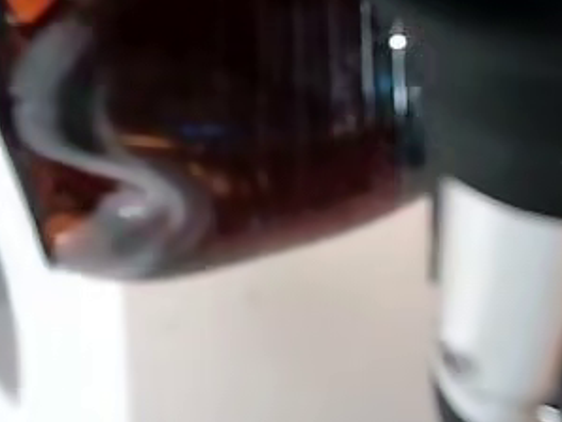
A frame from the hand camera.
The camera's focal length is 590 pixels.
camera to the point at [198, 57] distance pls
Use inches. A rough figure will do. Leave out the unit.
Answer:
4
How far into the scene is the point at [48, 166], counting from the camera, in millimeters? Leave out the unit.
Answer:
120
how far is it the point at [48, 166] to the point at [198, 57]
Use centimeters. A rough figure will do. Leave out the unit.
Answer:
4
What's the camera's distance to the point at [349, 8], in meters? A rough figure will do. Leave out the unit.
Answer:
0.11
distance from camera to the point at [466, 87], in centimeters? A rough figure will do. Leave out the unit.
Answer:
6
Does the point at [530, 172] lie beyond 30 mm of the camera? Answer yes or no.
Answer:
Yes
